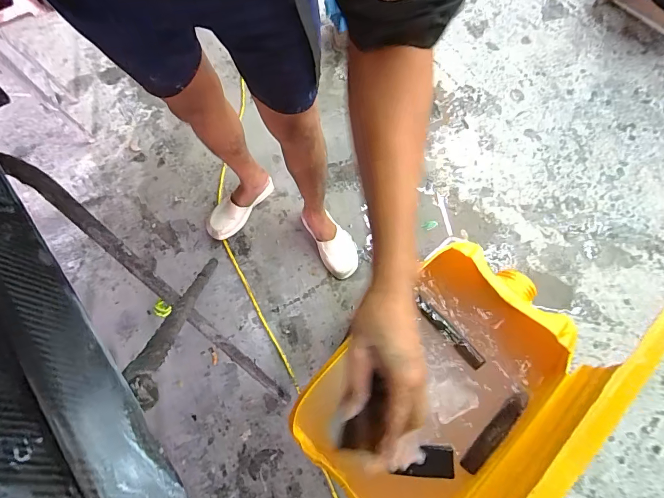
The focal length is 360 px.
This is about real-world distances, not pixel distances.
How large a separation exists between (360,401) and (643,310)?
1.072m

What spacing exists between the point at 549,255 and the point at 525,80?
682 mm

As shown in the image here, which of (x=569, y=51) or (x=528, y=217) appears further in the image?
(x=569, y=51)

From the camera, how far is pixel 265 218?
3.860ft

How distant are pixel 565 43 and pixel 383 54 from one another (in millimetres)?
1501

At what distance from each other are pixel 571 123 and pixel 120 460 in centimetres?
152.0

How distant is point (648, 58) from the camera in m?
1.340

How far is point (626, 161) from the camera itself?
1175mm

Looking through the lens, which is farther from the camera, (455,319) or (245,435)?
(245,435)

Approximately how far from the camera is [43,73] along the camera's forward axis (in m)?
1.212

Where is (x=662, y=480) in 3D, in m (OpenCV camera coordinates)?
(0.821, 0.577, 0.887)

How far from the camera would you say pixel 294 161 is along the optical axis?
0.779 metres

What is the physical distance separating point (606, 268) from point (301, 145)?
97.1cm

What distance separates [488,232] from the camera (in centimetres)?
110.8

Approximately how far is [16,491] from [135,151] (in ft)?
4.210

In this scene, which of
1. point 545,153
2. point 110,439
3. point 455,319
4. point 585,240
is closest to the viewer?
point 110,439

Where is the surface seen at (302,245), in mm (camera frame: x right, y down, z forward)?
(-95, -11, 1147)

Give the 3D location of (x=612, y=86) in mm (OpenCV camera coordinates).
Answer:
(1006, -584, 1282)

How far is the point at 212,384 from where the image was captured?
1.009 meters

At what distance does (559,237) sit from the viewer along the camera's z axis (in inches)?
43.07

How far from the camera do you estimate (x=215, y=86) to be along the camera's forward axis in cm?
73.1

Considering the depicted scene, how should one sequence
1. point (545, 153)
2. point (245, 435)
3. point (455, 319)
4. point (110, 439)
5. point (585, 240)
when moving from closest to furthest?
1. point (110, 439)
2. point (455, 319)
3. point (245, 435)
4. point (585, 240)
5. point (545, 153)
